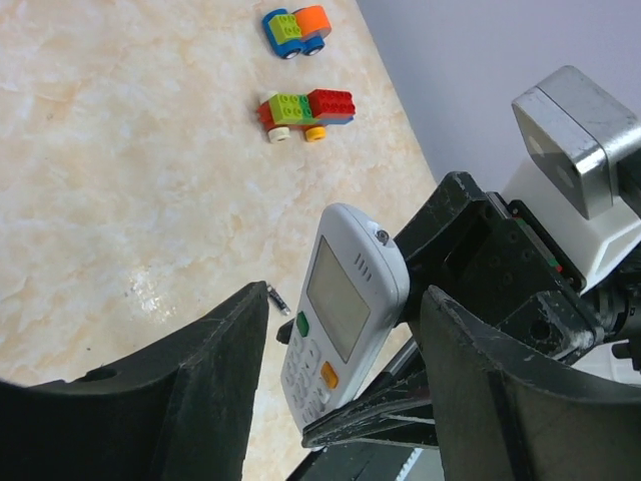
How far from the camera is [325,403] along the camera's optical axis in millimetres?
191

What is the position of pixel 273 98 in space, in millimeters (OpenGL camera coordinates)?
(-56, 173, -530)

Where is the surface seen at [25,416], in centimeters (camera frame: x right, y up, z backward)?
(-2.8, -1.7, -4.3)

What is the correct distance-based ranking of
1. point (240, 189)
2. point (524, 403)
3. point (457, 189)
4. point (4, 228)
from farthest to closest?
point (240, 189), point (4, 228), point (457, 189), point (524, 403)

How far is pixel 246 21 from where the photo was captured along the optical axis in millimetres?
580

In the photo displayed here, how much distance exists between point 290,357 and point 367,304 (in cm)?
7.5

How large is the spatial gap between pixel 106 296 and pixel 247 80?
1.044ft

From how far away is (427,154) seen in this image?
0.828m

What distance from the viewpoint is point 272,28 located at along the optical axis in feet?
1.899

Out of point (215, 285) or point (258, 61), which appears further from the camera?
point (258, 61)

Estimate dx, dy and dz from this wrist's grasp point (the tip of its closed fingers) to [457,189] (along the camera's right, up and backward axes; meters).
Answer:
(0.054, 0.042, -0.043)

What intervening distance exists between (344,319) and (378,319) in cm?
2.0

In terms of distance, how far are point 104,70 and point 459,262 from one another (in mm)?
414

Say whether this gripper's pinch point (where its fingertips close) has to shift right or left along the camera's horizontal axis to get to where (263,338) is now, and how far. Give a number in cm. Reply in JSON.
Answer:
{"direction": "left", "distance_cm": 2.5}

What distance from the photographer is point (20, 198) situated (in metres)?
0.375

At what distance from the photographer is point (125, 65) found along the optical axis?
0.459 meters

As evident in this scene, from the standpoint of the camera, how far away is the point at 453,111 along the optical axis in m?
0.792

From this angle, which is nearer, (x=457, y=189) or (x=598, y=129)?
(x=598, y=129)

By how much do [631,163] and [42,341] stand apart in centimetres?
41.6

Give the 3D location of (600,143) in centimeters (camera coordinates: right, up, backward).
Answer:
(8.6, 3.0, -12.7)

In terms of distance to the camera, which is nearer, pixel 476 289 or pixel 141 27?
pixel 476 289

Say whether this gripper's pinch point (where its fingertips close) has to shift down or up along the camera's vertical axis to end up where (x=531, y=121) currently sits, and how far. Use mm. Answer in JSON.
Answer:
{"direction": "up", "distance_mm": 60}

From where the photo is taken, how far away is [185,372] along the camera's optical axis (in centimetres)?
7.7

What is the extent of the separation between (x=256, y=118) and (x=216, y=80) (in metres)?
0.065

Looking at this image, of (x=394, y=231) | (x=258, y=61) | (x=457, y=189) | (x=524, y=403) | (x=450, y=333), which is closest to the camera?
(x=524, y=403)

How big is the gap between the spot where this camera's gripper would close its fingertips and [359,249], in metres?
0.018

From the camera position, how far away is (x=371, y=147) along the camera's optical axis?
0.698 m
